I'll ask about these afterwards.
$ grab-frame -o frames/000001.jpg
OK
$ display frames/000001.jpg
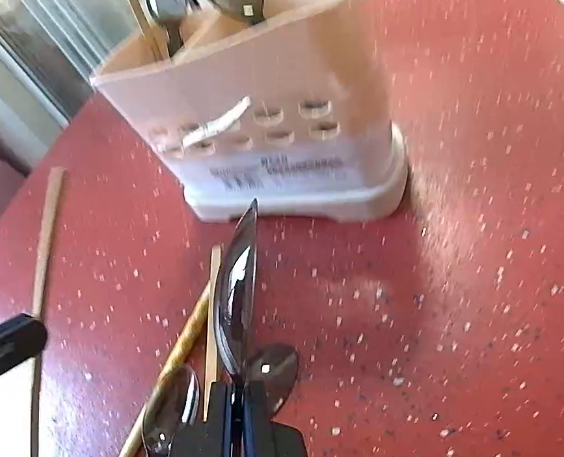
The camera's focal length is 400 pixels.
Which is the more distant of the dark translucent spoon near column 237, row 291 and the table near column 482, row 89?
the table
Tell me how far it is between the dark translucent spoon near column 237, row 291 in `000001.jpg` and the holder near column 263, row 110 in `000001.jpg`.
10.0 cm
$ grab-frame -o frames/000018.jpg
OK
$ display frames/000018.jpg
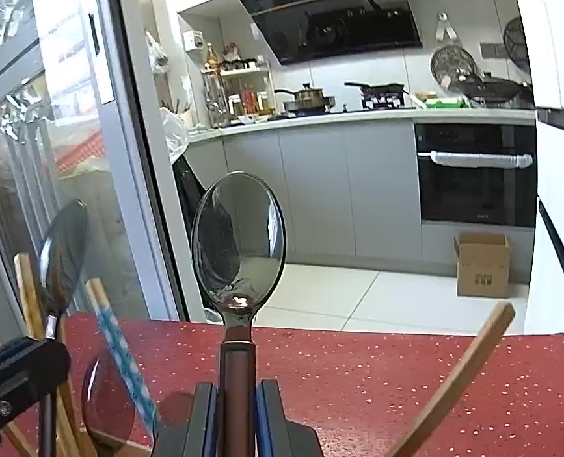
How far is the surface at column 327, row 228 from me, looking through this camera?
203.3 cm
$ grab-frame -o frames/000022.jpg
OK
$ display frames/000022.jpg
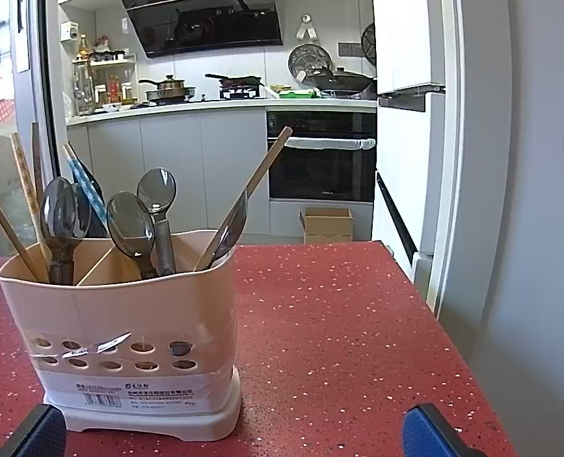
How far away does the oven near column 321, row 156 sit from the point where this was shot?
193.9 cm
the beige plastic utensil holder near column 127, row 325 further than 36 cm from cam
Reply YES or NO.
NO
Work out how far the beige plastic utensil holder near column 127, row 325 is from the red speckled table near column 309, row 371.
17.7 cm
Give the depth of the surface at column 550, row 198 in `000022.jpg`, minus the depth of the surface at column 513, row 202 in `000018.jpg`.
-108.9 cm
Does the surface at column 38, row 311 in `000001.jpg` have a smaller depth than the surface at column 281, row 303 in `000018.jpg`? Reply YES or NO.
YES
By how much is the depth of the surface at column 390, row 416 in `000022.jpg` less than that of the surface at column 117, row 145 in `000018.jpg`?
26.3 cm
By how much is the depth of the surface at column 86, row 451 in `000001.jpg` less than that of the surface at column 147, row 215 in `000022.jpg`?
8.4 cm
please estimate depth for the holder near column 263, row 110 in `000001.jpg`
19.7 cm
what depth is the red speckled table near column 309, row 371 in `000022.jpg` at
33.2 cm
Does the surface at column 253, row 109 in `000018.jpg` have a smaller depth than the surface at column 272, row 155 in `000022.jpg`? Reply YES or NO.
NO
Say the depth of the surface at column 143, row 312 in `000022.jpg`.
21.4 cm
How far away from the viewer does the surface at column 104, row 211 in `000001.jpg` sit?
36.5 cm
